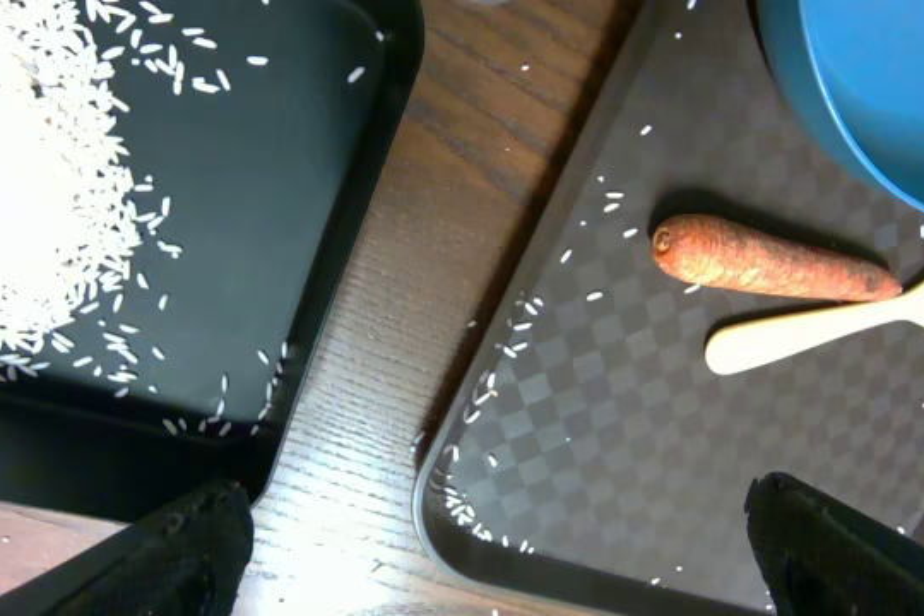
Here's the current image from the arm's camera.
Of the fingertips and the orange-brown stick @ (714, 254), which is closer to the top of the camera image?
The orange-brown stick @ (714, 254) is nearer the top of the camera image than the fingertips.
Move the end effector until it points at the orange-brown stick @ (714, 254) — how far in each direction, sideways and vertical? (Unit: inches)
Just 3.2 in right and 0.0 in up.
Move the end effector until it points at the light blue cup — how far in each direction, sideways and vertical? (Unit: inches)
Just 6.8 in right and 2.3 in up.
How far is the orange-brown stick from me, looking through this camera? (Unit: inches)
8.0 in from the camera.
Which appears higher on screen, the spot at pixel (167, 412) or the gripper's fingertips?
In the frame, the spot at pixel (167, 412) appears higher than the gripper's fingertips.
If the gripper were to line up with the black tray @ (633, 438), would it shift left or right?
Right!
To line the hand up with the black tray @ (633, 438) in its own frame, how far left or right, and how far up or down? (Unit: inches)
Go 2.5 in right and 3.6 in down.
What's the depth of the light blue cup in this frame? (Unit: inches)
Its depth is about 9.0 in.
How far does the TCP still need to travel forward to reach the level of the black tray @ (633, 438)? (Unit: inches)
Something like 5.1 in.
